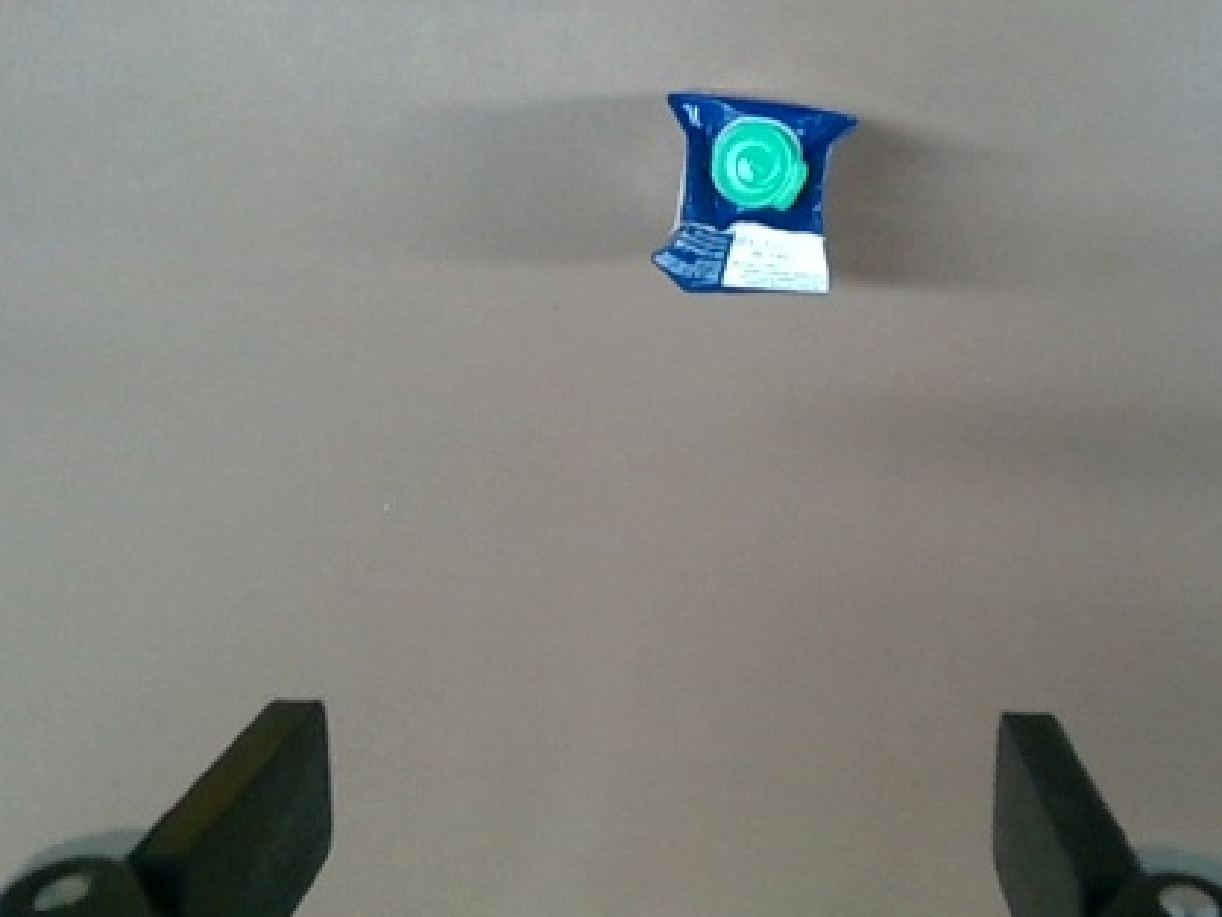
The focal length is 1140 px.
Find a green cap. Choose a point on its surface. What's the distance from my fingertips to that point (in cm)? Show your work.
Where the fingertips would meet: at (664, 776), depth ≈ 16.4 cm
Green cap: at (763, 171), depth ≈ 40.8 cm
Ahead = object depth - fingertip depth = 40.8 - 16.4 = 24.4 cm
Right of the fingertips ≈ 2.0 cm
Down from the fingertips ≈ -12.5 cm
Straight-line distance = √(ahead² + right² + down²) = √(24.4² + 2.0² + (-12.5)²) = 27.5 cm
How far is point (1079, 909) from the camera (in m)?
0.116
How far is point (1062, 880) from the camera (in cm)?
12.0
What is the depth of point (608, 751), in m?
0.684
